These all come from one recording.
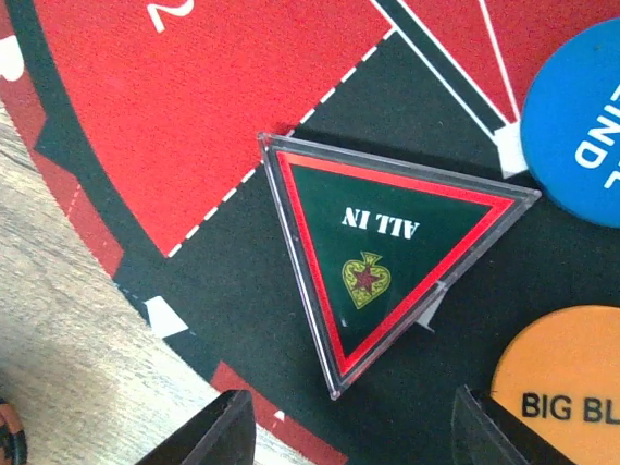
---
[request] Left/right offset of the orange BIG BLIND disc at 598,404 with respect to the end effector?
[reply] right 5.9 centimeters
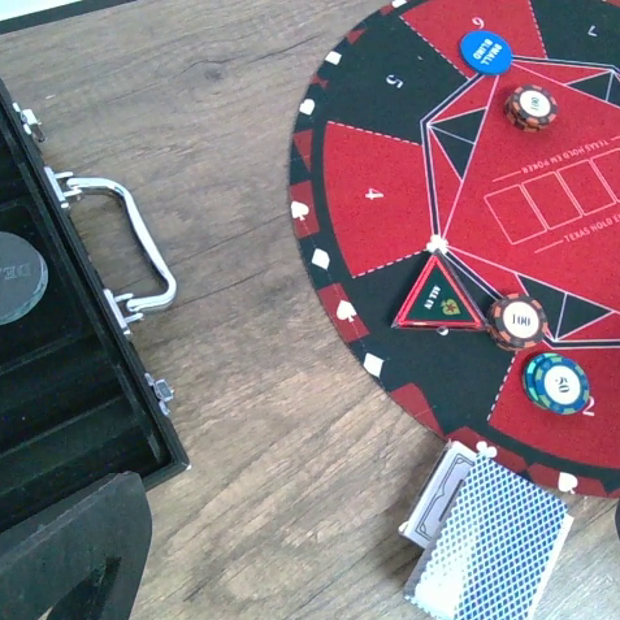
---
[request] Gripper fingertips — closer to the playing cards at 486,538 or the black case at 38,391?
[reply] the playing cards
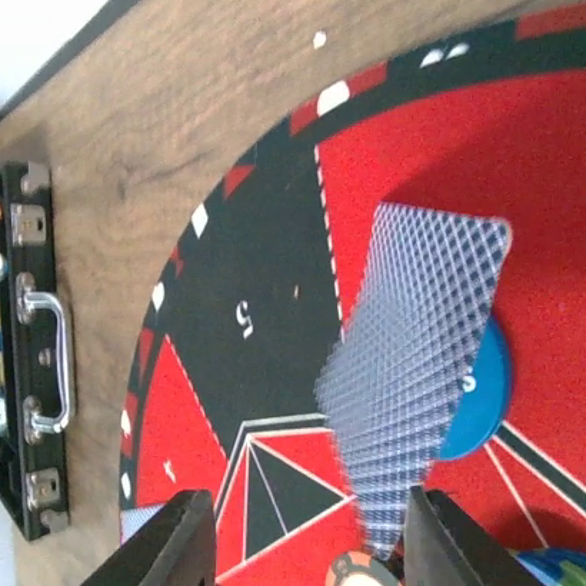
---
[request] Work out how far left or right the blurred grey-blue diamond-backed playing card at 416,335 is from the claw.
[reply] right 2.9 centimeters
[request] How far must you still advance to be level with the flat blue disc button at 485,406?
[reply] 4.6 centimeters
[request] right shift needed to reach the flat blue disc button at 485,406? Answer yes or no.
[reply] yes
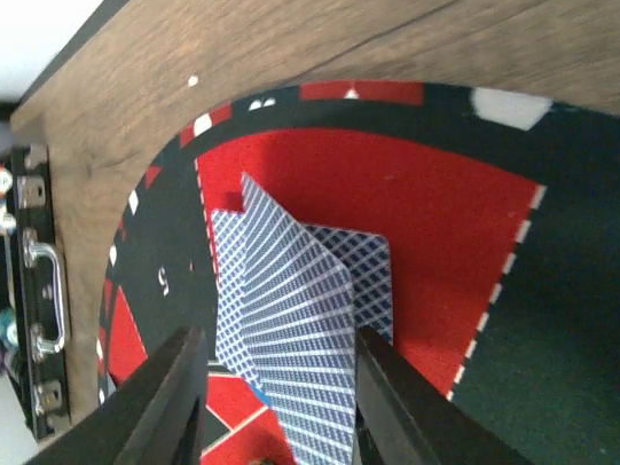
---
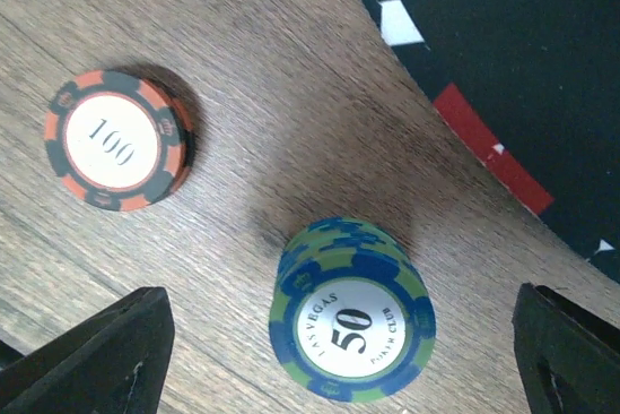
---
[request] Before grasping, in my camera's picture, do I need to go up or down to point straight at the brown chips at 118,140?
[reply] up
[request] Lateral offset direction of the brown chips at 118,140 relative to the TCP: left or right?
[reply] left
